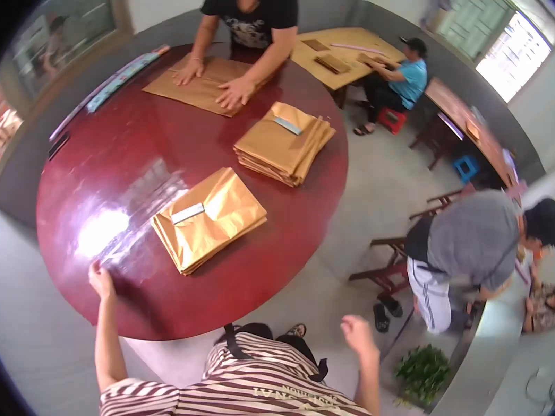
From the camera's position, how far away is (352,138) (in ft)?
5.478

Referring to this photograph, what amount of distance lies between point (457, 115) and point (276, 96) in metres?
1.990

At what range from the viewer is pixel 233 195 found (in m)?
0.544

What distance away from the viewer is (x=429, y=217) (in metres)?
0.835

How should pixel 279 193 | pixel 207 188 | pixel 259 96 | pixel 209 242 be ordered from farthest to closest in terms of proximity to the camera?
pixel 259 96 → pixel 279 193 → pixel 207 188 → pixel 209 242

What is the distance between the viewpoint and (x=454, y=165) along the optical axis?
69.40 inches

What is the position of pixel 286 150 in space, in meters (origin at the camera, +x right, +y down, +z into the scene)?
(0.025, -0.164, 0.590)

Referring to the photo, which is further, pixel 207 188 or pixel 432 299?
pixel 432 299

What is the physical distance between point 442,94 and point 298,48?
158.1 cm

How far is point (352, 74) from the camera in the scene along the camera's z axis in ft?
4.630

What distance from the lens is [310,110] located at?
76.2 centimetres

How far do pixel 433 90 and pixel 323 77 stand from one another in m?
1.326

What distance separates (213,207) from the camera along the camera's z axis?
537 millimetres

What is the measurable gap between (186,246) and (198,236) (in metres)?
0.039

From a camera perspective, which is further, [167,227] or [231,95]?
[231,95]

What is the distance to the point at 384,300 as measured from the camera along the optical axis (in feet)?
4.060

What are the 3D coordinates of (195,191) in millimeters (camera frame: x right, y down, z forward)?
(-222, -45, 545)

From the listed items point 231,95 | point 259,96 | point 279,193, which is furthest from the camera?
point 259,96

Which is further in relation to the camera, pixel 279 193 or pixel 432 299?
pixel 432 299

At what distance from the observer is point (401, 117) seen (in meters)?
1.893

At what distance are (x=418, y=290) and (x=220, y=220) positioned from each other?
915mm

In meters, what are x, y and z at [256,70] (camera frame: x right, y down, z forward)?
(-0.090, -0.524, 0.695)

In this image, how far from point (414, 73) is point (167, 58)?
1904 millimetres
